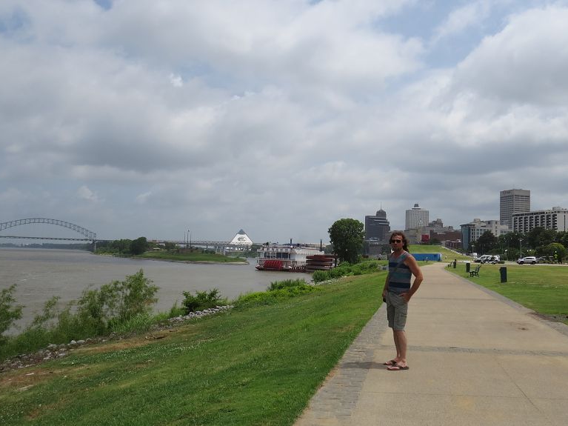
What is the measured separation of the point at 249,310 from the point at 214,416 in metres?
18.8

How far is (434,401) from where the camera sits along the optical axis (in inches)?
225

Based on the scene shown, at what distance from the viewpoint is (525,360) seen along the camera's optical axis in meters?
7.97

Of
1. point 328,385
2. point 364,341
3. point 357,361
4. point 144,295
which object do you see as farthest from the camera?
point 144,295

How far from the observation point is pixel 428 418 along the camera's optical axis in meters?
5.13

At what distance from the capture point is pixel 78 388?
1146 cm

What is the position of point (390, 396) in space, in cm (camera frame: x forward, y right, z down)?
(588, 123, 212)

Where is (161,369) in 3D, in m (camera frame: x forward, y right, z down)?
(11.66, -2.73, 3.49)

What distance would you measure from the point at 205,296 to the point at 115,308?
5555mm

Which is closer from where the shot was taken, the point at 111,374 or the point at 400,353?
the point at 400,353

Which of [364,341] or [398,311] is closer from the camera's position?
[398,311]

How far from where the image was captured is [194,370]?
10.4 meters

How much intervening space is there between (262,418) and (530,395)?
10.6 ft

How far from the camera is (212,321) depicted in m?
21.7

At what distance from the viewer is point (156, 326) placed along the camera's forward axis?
22.5 metres

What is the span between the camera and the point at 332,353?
8.42m

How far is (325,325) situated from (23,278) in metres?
51.8

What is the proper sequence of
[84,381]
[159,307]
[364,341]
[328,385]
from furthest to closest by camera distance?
[159,307]
[84,381]
[364,341]
[328,385]

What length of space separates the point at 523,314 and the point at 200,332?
10789mm

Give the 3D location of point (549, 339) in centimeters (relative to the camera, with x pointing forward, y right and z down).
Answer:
(972, 515, 247)

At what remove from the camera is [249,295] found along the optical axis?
104 ft

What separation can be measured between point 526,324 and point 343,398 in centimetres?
769
